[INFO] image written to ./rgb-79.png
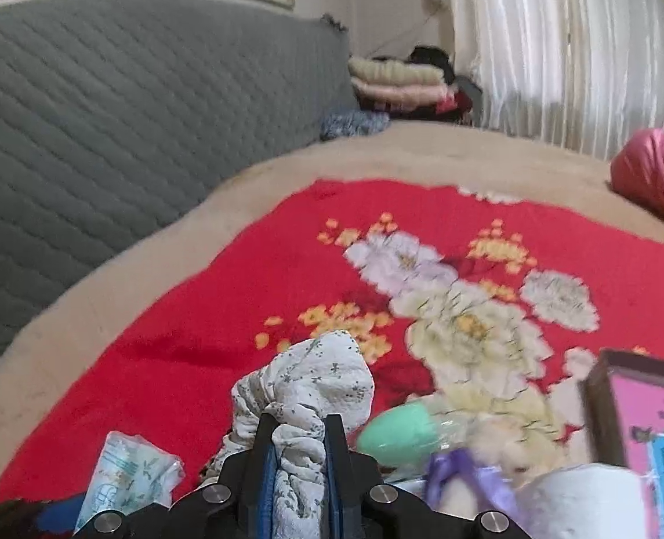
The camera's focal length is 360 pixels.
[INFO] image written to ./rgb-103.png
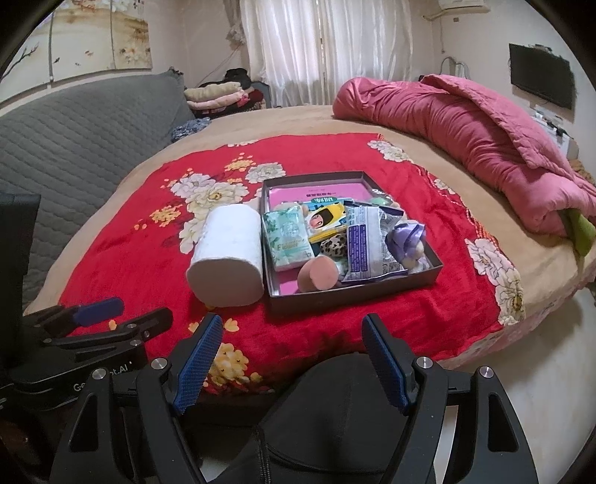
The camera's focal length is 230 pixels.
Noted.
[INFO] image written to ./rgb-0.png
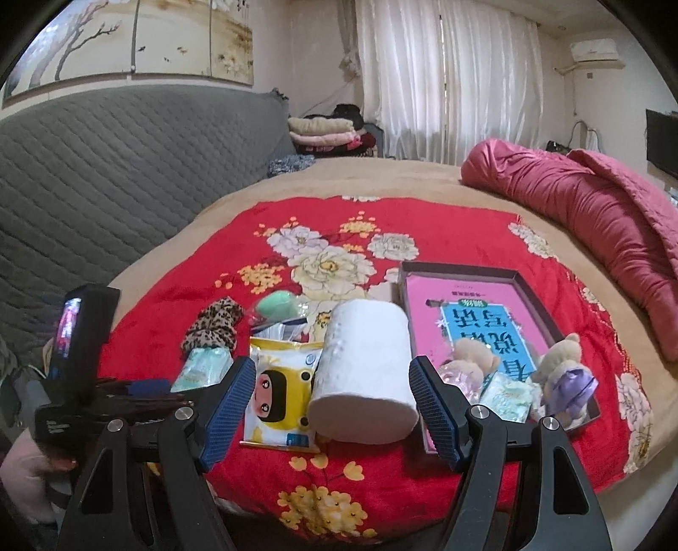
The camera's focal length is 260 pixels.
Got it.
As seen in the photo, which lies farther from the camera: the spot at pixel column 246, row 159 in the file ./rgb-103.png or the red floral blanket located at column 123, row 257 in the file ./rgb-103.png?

spot at pixel column 246, row 159 in the file ./rgb-103.png

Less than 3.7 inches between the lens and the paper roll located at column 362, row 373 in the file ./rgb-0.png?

No.

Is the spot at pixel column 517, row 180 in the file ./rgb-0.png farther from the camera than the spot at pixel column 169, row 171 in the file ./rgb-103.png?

Yes.

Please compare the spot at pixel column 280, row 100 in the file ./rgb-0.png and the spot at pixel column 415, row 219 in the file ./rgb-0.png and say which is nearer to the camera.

spot at pixel column 415, row 219 in the file ./rgb-0.png

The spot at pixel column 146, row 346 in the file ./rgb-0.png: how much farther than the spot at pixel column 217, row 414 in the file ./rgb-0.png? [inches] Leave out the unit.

8.8

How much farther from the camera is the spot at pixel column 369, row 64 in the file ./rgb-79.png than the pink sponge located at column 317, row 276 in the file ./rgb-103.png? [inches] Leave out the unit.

56.6

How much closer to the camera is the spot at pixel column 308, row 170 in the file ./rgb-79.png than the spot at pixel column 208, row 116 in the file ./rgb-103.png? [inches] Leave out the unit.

32.9

